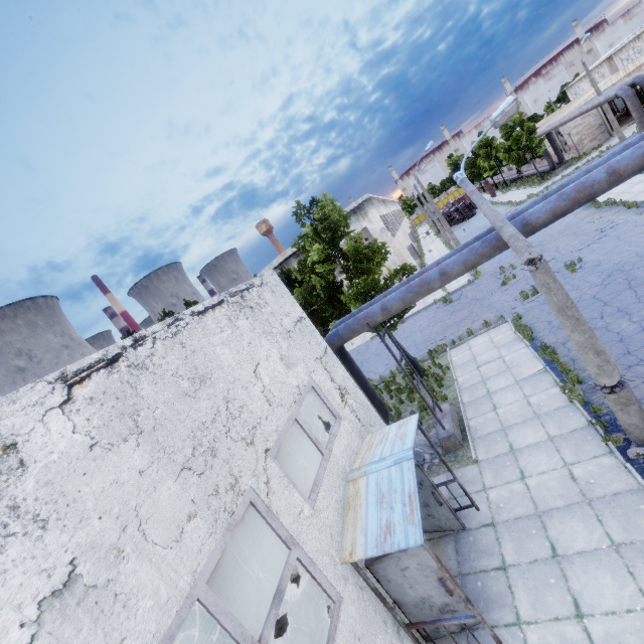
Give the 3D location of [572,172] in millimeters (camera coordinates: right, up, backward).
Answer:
(26379, 15764, -33969)

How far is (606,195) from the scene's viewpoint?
2180 cm

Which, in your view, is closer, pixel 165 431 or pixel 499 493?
pixel 165 431

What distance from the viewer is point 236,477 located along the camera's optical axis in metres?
4.77

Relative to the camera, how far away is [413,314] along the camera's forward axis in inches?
1007

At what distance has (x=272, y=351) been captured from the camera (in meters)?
7.12

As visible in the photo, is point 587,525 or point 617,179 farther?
point 617,179

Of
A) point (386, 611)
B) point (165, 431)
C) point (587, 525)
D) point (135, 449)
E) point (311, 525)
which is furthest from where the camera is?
point (587, 525)

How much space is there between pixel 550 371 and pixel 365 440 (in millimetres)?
6952

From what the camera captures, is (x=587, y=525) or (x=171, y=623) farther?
(x=587, y=525)

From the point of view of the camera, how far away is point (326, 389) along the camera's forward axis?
819 centimetres

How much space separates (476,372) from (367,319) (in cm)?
660

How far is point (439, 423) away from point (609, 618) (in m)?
5.60

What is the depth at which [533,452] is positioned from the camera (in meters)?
8.59

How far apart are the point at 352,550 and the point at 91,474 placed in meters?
4.31

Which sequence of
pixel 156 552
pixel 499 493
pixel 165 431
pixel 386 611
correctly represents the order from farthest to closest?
pixel 499 493
pixel 386 611
pixel 165 431
pixel 156 552

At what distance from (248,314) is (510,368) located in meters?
10.3

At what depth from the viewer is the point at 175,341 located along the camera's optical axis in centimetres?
513

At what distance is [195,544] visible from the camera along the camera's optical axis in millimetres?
3838

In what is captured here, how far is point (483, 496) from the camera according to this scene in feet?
27.5

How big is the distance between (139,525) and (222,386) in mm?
2274

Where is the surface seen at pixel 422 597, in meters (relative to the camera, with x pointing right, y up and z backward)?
(1.89, -5.18, -6.07)

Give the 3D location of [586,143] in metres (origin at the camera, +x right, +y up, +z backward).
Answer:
(31.17, 21.08, -38.00)
